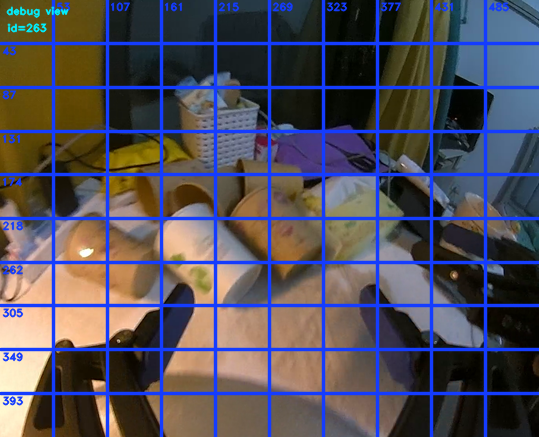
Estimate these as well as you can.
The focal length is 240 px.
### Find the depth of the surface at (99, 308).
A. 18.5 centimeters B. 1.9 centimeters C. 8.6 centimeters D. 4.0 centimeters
A

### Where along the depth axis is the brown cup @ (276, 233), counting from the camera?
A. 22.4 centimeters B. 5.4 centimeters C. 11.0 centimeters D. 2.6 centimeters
A

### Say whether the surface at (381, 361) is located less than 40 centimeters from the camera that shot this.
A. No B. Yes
B

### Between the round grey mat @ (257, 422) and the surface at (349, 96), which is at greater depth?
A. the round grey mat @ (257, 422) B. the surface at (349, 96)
B

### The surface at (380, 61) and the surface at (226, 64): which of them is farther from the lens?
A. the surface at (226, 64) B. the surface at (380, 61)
B

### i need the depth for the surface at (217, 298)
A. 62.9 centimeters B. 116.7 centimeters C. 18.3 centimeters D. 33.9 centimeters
C

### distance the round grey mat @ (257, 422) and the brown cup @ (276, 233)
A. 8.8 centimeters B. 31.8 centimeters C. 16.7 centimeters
C

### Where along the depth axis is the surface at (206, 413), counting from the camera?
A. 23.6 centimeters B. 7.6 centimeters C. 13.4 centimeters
C

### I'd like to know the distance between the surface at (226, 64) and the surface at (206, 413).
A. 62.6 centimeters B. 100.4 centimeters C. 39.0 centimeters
A

